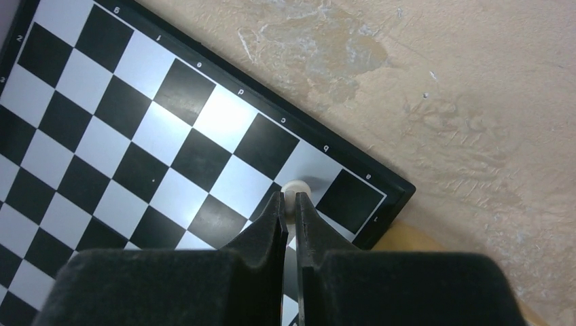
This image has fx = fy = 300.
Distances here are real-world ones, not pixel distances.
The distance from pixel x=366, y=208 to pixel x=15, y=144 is 0.25 meters.
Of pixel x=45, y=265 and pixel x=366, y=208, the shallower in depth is pixel x=366, y=208.
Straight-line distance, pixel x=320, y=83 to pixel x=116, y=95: 0.13 meters.
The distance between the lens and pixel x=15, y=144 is 0.21 meters.
